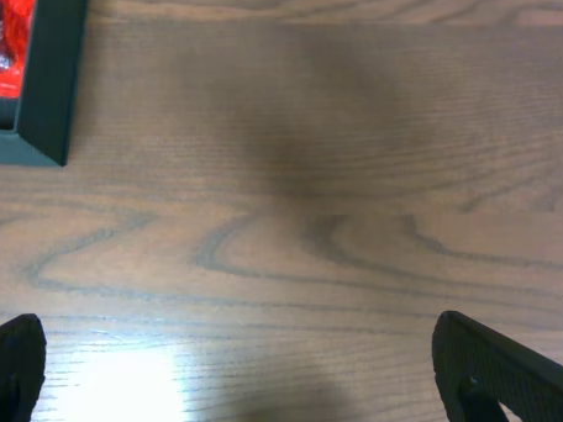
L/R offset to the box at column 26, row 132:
Left: 13.9 cm.
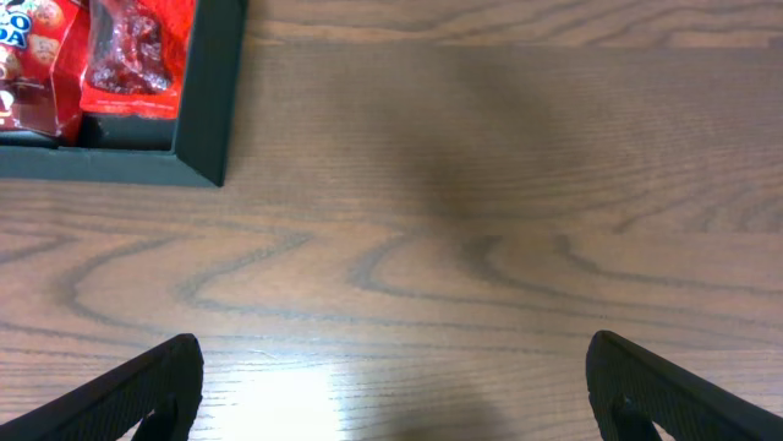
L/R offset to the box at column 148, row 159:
Left: 16.3 cm.
